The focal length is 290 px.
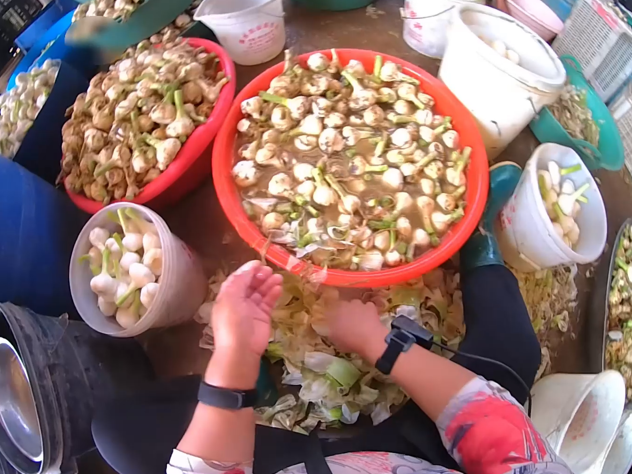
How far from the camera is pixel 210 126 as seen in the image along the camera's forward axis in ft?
1.844

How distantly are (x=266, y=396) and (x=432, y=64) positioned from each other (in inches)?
47.65

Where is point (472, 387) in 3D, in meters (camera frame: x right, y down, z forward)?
(0.189, 0.177, 0.272)

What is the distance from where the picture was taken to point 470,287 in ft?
1.566

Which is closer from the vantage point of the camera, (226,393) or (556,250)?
(226,393)

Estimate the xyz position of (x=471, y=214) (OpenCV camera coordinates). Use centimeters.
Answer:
(31.2, -4.5, 51.8)

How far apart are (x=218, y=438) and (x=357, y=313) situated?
10.88 inches

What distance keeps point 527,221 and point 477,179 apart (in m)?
0.145

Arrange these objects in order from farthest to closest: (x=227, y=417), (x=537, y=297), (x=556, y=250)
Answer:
(x=537, y=297) → (x=556, y=250) → (x=227, y=417)

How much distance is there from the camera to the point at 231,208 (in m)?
0.529

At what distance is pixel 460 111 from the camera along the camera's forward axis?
22.97 inches

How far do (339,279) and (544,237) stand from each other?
43.1 centimetres

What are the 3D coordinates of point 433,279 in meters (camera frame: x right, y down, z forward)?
(0.249, 0.089, 0.569)

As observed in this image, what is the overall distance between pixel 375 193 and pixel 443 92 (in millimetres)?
335

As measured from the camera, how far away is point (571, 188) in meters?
0.505

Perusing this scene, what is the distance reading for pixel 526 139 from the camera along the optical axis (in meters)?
0.769

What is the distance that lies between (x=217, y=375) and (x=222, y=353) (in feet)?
0.081

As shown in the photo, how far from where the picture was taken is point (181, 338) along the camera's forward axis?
71.8 cm

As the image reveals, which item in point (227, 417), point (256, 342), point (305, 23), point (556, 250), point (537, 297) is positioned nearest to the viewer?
point (227, 417)

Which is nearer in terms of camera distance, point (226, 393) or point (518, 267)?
point (226, 393)

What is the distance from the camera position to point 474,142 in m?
0.566

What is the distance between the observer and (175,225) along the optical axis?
0.721 meters

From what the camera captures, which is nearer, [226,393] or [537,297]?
[226,393]
